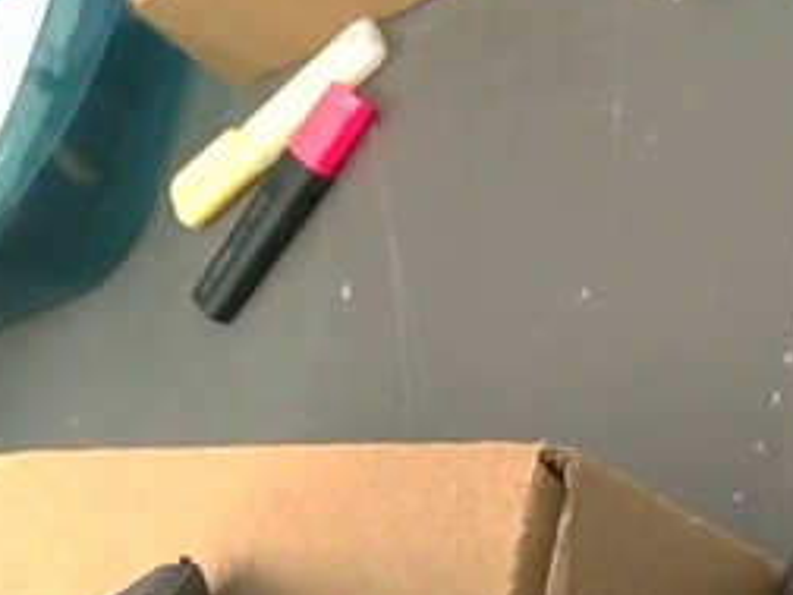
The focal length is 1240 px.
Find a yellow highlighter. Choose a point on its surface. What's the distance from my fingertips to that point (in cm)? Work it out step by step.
Where the fingertips would meet: pixel (500, 591), depth ≈ 14.9 cm
Yellow highlighter: pixel (240, 152), depth ≈ 51.0 cm
Forward = object depth - fingertip depth = 51.0 - 14.9 = 36.1 cm
Right of the fingertips ≈ -11.7 cm
Down from the fingertips ≈ -13.2 cm
Total distance = sqrt(forward^2 + right^2 + down^2) = sqrt(36.1^2 + (-11.7)^2 + (-13.2)^2) = 40.2 cm
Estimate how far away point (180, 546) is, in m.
0.155
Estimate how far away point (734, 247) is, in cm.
34.9
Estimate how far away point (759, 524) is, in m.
0.313
